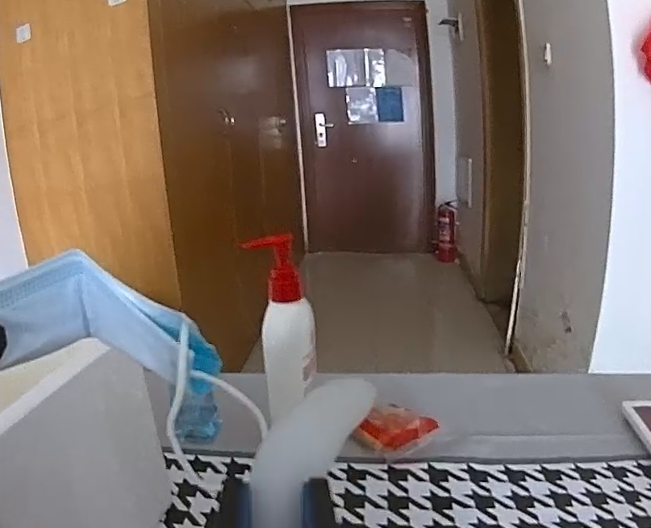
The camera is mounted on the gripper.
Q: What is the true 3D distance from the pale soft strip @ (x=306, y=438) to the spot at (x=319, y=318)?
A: ~102.9 in.
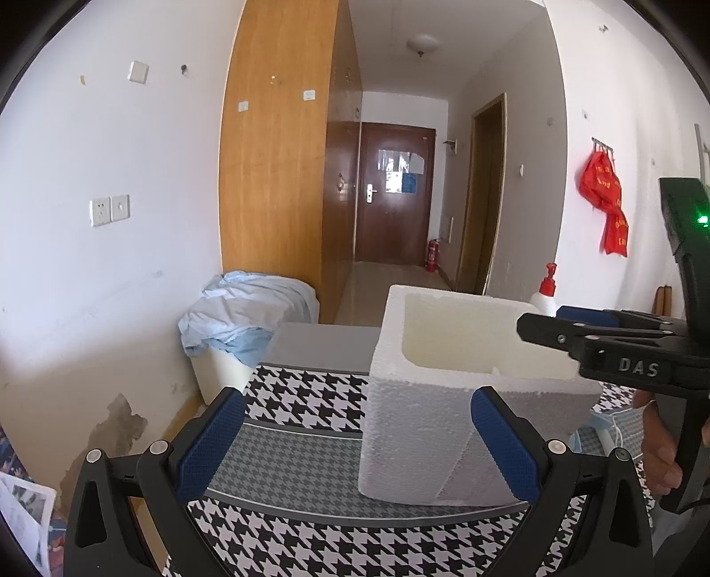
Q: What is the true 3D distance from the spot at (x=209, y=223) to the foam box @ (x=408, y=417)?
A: ~56.0 in.
